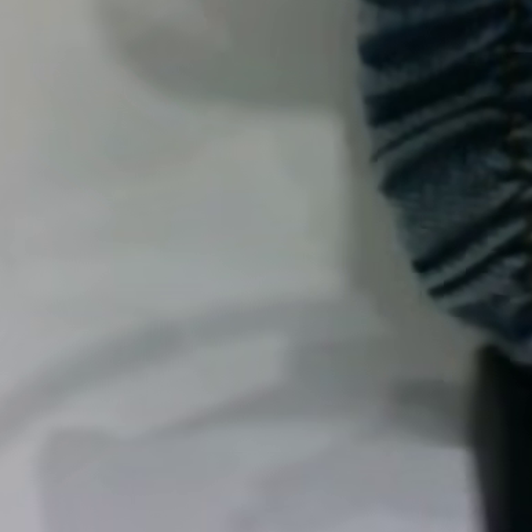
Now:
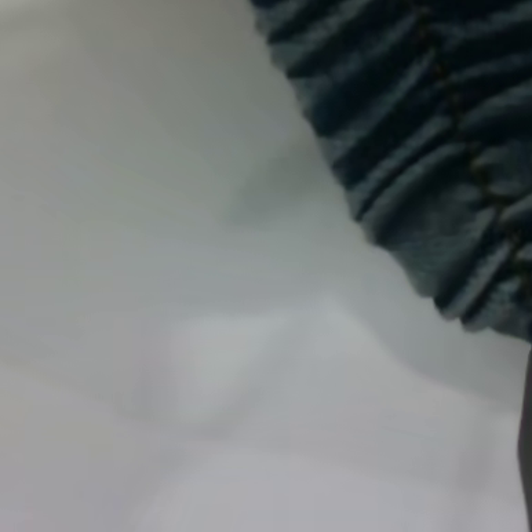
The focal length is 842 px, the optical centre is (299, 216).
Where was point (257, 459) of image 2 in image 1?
out of view
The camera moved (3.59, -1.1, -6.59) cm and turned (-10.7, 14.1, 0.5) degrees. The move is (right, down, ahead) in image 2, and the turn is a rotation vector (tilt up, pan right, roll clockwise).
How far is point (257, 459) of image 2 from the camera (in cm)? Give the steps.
In image 1: out of view, so can't triangulate
Depth ≈ 19.4 cm
